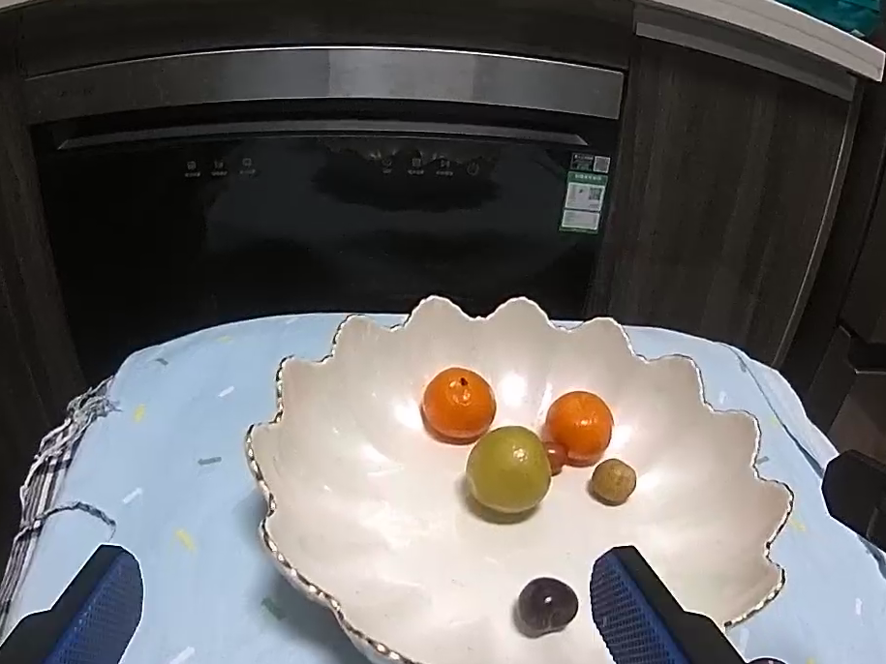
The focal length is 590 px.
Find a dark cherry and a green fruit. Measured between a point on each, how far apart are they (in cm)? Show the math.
Dark cherry: pixel (545, 606), depth ≈ 25.2 cm
Green fruit: pixel (506, 472), depth ≈ 30.2 cm
Gap across the image ≈ 5.7 cm
Depth gap = 30.2 − 25.2 = 5.0 cm
Total distance = √(gap across the image² + depth gap²) = √(5.7² + 5.0²) = 7.6 cm
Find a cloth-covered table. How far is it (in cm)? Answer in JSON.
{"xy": [180, 601], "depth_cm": 27.6}
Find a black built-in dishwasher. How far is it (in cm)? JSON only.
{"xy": [316, 214], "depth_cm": 56.4}
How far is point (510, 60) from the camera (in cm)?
46.7
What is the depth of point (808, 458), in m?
0.354
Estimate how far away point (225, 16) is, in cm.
43.9
